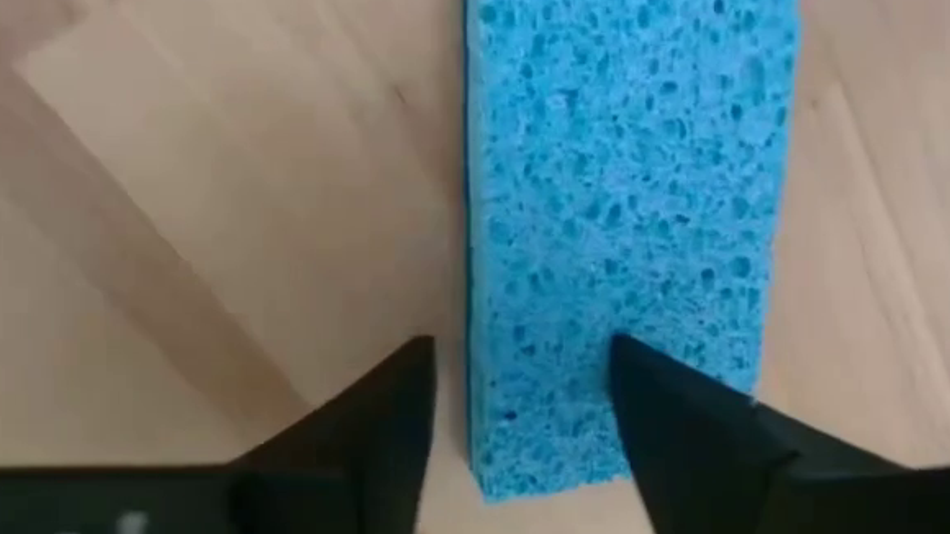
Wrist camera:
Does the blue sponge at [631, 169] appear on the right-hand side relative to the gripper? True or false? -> True.
